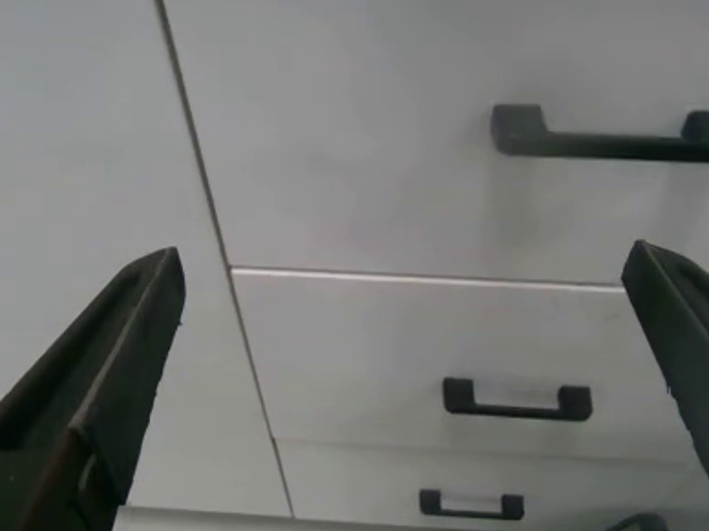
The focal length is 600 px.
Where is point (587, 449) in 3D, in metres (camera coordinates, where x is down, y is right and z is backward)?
(0.155, 0.196, -0.487)

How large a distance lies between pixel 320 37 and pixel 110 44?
0.274 feet

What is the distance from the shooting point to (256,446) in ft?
1.692

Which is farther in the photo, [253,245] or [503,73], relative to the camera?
[253,245]

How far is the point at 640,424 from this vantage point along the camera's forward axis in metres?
0.451

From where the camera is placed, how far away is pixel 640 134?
0.258m

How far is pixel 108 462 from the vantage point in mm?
87

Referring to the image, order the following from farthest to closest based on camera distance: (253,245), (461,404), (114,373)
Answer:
(461,404) > (253,245) > (114,373)

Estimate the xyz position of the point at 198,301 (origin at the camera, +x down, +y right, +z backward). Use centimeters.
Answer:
(2.2, -9.4, -35.9)

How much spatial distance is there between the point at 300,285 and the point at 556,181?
5.96 inches

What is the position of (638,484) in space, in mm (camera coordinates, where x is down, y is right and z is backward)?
(205, 267, -539)

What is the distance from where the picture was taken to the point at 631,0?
0.215 metres

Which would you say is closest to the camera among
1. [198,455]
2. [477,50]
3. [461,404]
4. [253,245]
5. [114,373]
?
[114,373]

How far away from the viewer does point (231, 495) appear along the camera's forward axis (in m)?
0.611

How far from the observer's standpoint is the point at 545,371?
401 mm

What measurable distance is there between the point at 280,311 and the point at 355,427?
0.161 metres

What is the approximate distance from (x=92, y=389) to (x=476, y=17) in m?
0.194

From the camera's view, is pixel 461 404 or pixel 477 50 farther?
pixel 461 404

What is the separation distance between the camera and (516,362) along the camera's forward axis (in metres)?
0.395

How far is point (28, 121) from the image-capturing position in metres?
0.268

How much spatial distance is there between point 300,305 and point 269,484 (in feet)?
0.996

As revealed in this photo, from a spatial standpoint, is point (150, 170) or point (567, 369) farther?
point (567, 369)

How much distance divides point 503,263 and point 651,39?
13.3cm
